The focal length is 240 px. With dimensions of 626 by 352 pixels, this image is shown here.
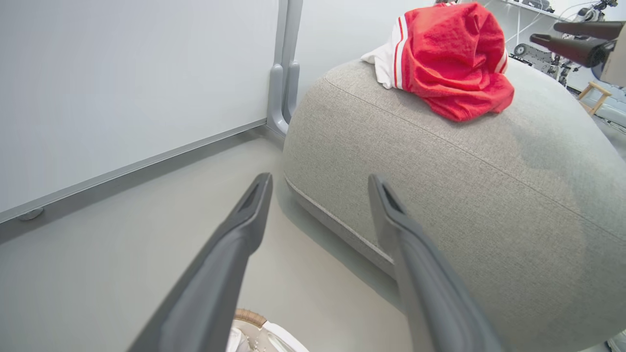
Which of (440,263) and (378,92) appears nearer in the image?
(440,263)

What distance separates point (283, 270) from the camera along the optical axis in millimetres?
467

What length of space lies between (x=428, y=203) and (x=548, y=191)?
5.23 inches

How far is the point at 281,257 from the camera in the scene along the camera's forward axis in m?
0.488

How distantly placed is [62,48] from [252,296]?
1.583ft

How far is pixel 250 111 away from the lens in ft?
2.199

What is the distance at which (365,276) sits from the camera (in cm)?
49.6

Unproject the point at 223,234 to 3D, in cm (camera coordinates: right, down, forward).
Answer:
(-2.9, 2.1, 7.4)

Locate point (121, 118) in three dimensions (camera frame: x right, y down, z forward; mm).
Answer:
(-358, -90, 426)

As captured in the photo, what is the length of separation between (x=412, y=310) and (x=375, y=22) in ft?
3.465

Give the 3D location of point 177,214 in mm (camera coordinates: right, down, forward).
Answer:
(-295, 103, 506)

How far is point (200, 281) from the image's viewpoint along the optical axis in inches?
2.37

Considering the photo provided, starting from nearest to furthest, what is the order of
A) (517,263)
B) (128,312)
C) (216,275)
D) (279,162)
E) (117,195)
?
(216,275) → (517,263) → (128,312) → (117,195) → (279,162)

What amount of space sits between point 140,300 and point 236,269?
1.450 feet

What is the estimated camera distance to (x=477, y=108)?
0.988 feet

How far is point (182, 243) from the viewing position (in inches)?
18.12

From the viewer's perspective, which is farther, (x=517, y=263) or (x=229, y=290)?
(x=517, y=263)

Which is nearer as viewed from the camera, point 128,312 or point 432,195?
point 432,195

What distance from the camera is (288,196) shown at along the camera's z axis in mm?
616

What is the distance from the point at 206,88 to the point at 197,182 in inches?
8.95

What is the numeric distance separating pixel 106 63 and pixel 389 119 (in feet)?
1.489

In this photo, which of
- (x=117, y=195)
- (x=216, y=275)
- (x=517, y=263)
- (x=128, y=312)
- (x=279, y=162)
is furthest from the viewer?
(x=279, y=162)

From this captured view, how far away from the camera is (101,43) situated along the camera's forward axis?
1.135 ft
